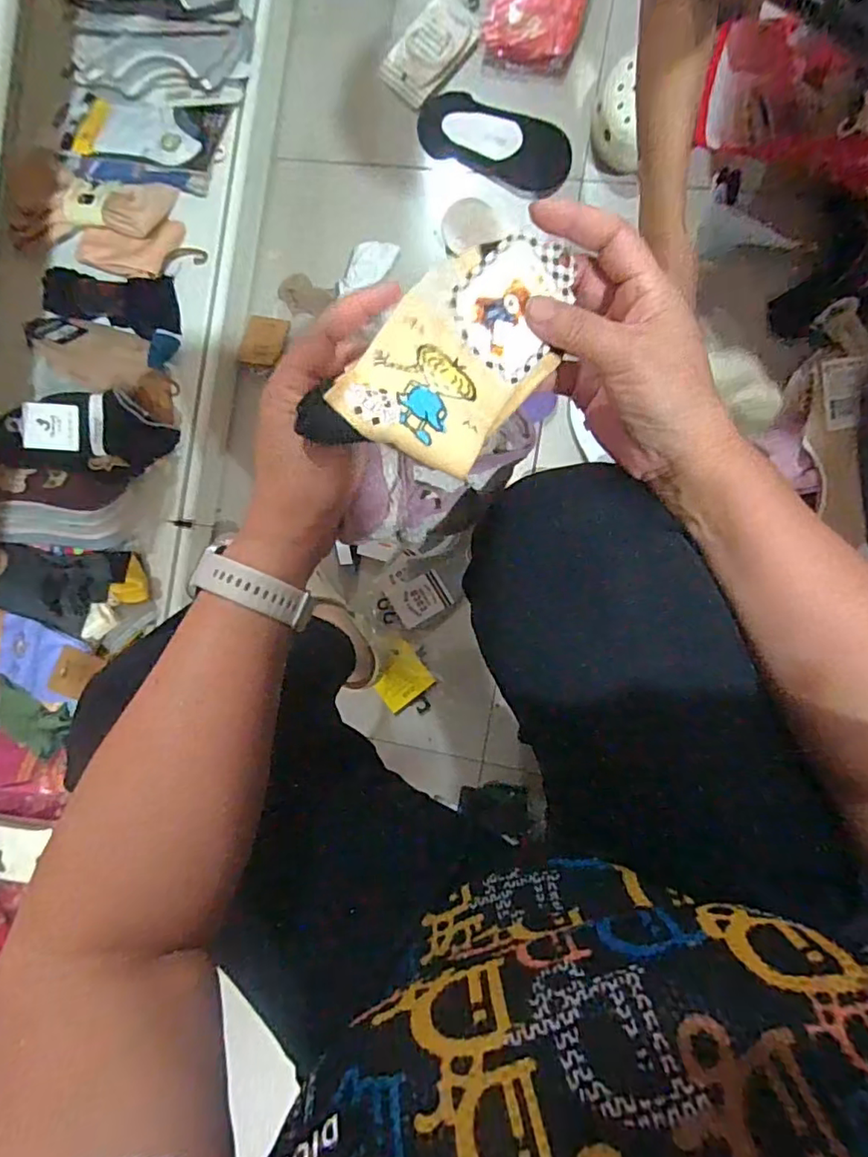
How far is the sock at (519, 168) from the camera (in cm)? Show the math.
Edge pixels: (418, 116), (570, 170)
Physical size ≈ 22.3 cm
Size in the image = sqrt((570 - 418)^2 + (170 - 116)^2) = 161 px
Focal length ≈ 580 px
Distance = focal length * physical size / size in the image = 580 * 22.3 / 161 = 80.3 cm
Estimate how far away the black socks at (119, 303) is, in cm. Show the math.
Edge pixels: (42, 299), (180, 309)
Physical size ≈ 17.5 cm
Size in the image = sqrt((180 - 42)^2 + (309 - 299)^2) = 138 px
Distance = focal length * physical size / size in the image = 580 * 17.5 / 138 = 73.6 cm
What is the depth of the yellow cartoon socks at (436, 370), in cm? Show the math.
Edge pixels: (533, 233), (324, 446)
Physical size ≈ 15.8 cm
Size in the image = sqrt((533 - 324)^2 + (446 - 233)^2) = 298 px
Distance = focal length * physical size / size in the image = 580 * 15.8 / 298 = 30.8 cm
